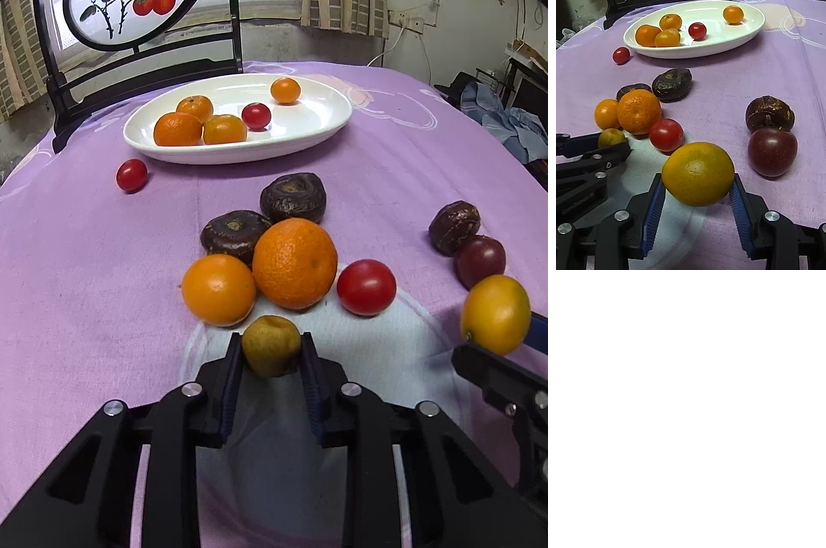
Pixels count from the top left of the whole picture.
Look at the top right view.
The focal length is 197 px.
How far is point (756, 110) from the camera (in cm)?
15.4
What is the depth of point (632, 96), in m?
0.179
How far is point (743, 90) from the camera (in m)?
0.218
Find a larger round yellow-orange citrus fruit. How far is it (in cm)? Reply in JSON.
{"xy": [698, 172], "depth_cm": 9.6}
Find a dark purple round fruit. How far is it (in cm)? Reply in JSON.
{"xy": [772, 152], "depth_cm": 12.9}
